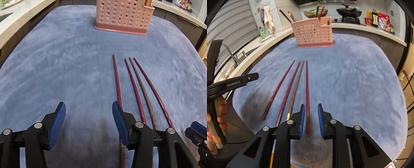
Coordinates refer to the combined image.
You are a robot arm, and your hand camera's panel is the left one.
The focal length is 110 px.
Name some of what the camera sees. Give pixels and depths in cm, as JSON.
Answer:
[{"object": "pink perforated utensil holder", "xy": [121, 11], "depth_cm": 28.0}]

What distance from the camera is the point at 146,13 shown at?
0.28 m

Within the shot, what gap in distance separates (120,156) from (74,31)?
340 mm

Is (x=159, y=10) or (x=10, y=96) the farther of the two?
(x=159, y=10)

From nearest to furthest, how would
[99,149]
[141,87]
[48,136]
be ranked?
[48,136] < [99,149] < [141,87]

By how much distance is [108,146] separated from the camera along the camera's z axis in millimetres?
157

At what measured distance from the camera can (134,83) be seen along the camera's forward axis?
22.6 cm

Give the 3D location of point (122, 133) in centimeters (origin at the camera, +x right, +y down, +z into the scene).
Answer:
(1.7, 4.1, 8.5)

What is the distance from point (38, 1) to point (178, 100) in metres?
0.70

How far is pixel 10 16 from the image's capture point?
0.28m

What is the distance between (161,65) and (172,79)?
0.162 ft

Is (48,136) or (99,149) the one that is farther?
(99,149)

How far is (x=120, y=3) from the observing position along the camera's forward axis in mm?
258

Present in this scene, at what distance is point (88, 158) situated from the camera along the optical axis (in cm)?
14.3

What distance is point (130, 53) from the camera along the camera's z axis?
282mm

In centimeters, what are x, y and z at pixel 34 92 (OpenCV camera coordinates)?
(-13.3, 1.8, 18.7)

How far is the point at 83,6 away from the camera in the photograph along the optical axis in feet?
1.53

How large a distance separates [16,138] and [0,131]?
0.15 m
